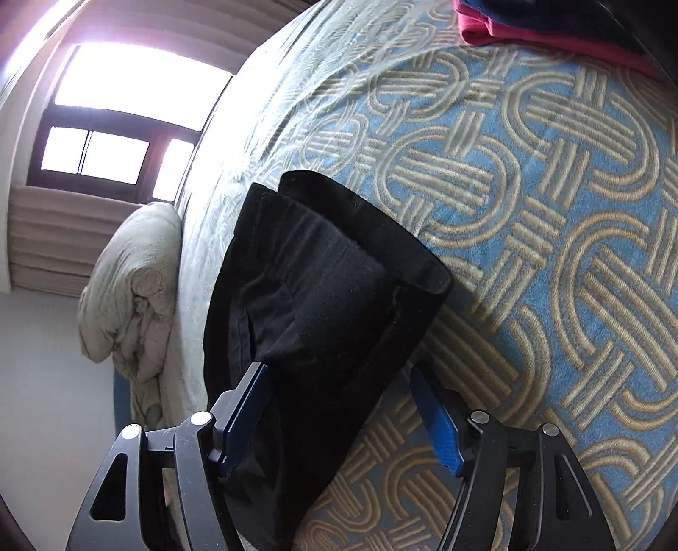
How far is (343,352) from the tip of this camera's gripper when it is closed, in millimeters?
28

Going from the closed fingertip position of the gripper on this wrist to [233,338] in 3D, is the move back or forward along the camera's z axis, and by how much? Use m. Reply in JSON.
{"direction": "forward", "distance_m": 0.096}

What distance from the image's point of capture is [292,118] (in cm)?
26.5

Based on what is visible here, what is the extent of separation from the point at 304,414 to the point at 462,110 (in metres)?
0.200

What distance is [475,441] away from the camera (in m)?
0.065

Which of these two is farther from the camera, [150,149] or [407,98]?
[150,149]

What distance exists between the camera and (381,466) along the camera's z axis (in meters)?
0.125

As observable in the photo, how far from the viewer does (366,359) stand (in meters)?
0.104

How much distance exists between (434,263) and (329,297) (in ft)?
0.169

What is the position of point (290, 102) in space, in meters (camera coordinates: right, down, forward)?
(-0.067, -0.265, 0.282)

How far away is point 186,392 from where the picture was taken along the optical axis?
551 mm

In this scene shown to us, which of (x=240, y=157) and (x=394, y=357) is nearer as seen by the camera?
(x=394, y=357)

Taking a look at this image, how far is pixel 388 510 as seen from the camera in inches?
4.52

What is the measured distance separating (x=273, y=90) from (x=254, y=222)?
0.377 metres

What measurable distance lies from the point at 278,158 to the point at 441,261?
24.4cm

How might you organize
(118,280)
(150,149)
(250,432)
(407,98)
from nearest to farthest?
(250,432) → (407,98) → (118,280) → (150,149)

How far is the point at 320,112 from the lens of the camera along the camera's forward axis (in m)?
0.218

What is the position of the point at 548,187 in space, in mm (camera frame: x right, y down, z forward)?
(88, -46, 77)

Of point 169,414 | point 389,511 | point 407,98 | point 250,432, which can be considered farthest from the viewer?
point 169,414

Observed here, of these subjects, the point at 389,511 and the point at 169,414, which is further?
the point at 169,414

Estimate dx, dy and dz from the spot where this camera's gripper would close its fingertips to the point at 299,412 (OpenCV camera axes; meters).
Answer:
(-0.025, 0.033, 0.014)

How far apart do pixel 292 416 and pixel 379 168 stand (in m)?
0.165

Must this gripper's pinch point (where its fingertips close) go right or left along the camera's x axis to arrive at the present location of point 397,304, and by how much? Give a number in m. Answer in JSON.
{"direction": "right", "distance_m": 0.019}

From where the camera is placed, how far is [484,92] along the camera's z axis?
0.095m

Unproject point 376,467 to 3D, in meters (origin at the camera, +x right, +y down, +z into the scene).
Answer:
(0.021, 0.101, 0.128)

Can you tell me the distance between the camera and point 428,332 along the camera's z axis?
117 mm

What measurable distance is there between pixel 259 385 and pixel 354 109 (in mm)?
215
